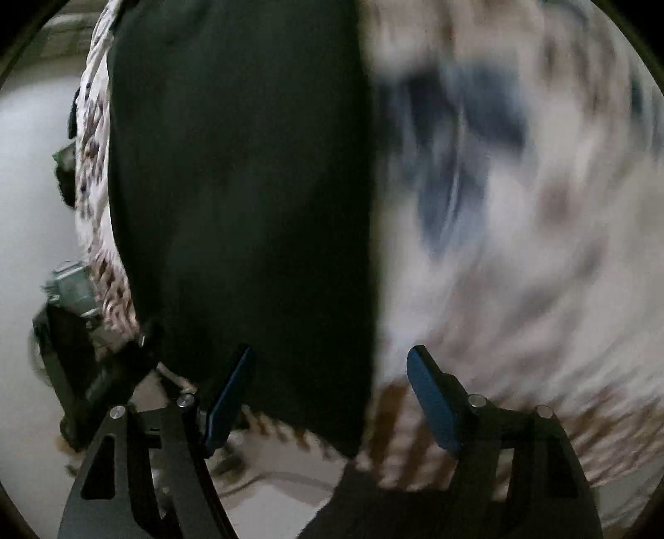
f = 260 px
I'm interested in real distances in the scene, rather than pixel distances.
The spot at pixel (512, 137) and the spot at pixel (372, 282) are 11.1 centimetres apart.
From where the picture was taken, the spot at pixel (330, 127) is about 11.9 centimetres away.
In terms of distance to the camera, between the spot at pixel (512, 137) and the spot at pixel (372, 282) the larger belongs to the spot at pixel (372, 282).
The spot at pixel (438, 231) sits 11.7 centimetres from the camera.
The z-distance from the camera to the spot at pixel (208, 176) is 16.7 centimetres.
